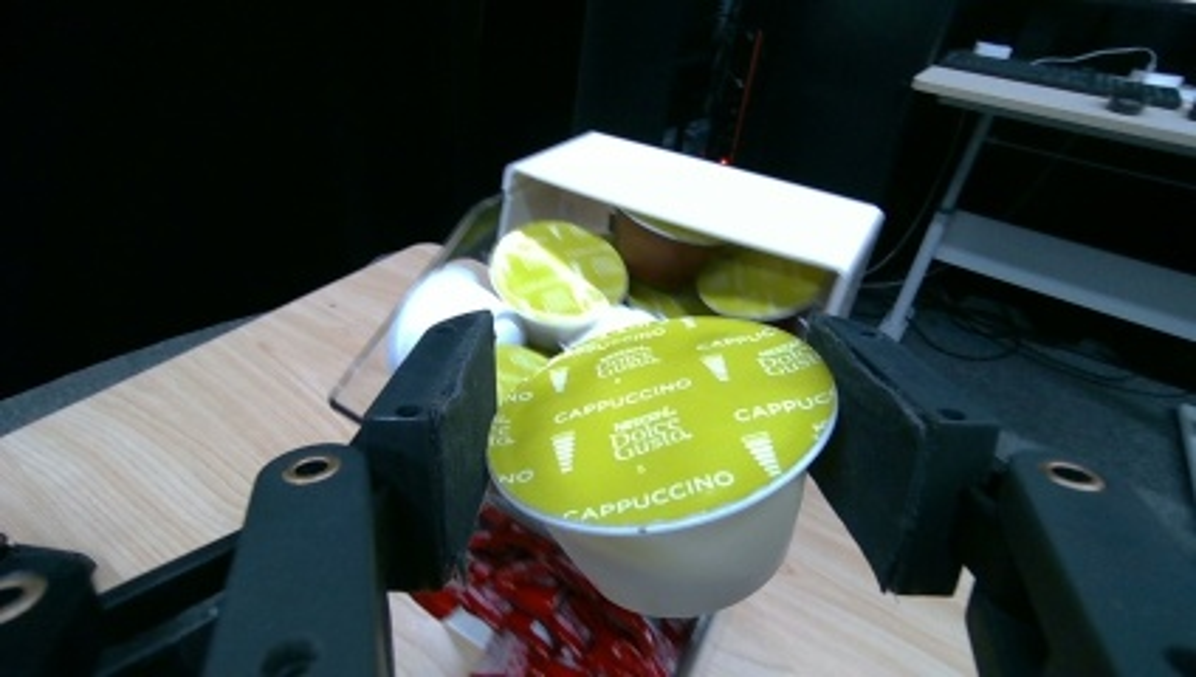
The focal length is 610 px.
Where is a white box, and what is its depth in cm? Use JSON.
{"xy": [599, 173], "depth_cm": 25.1}
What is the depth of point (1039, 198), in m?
1.59
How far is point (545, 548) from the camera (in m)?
0.25
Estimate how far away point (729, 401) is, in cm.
9.3
